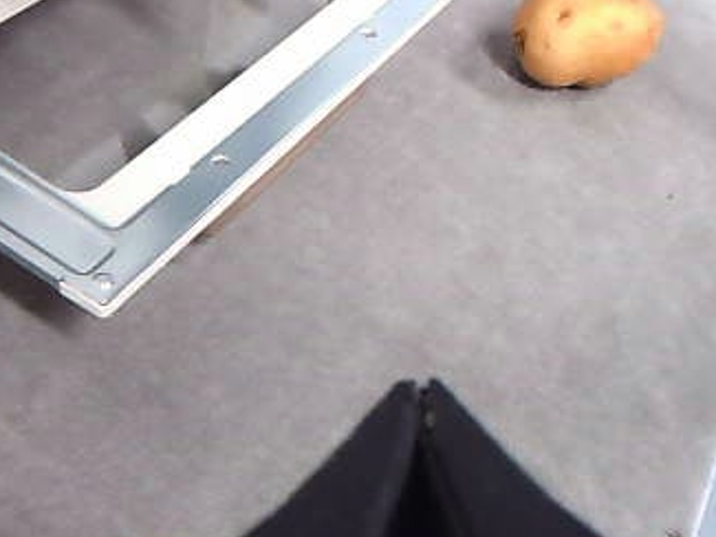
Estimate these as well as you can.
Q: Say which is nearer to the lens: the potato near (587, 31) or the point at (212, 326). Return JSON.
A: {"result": "point at (212, 326)"}
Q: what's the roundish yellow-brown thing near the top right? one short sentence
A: It's a potato.
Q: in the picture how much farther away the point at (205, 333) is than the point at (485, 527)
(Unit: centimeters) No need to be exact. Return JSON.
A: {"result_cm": 32}
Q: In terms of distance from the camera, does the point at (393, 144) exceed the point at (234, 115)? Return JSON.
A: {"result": true}
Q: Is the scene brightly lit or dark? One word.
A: Bright
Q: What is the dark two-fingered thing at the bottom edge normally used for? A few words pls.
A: gripping and picking up objects
